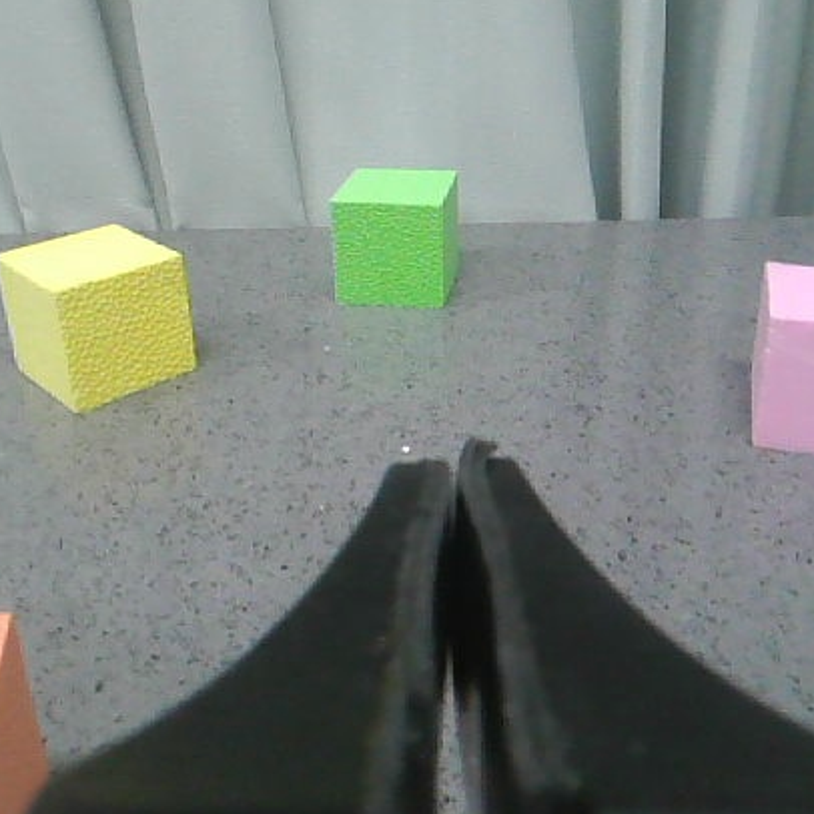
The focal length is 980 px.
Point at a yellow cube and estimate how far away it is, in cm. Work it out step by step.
Location: (99, 313)
Opposite edges: (10, 339), (189, 296)
Size in the image = √((189 − 10)² + (339 − 296)²) = 184 px
Actual size ≈ 8.8 cm
Distance from the camera = focal length × actual size ÷ size in the image = 980 × 8.8 ÷ 184 = 46.9 cm
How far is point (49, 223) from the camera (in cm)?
65.2
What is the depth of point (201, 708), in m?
0.065
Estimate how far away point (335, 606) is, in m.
0.082
